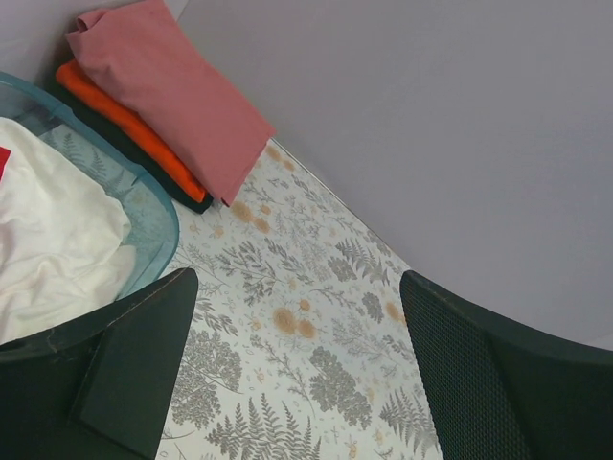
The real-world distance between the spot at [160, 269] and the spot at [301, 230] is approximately 35.2 cm.
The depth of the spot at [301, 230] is 66.7 cm.
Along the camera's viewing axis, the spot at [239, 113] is 58.9 cm out.
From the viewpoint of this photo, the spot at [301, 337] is 53.0 cm away.
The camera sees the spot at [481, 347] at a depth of 8.3 cm.
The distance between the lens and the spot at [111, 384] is 8.6 cm.
